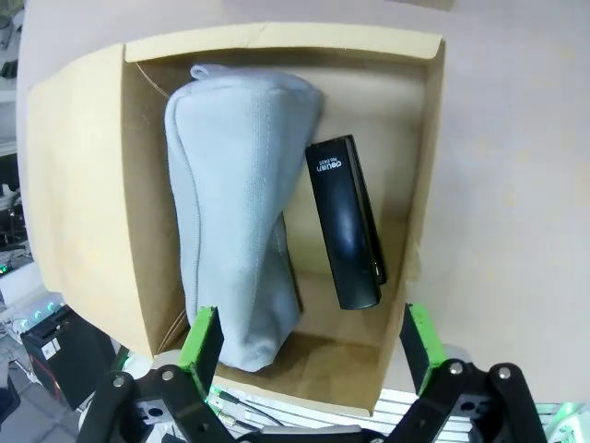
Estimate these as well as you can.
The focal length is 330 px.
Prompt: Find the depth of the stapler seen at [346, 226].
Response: 22.4 cm

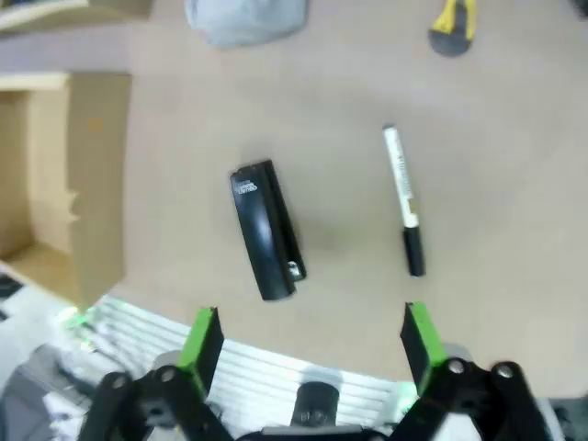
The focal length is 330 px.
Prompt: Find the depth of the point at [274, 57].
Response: 25.9 cm

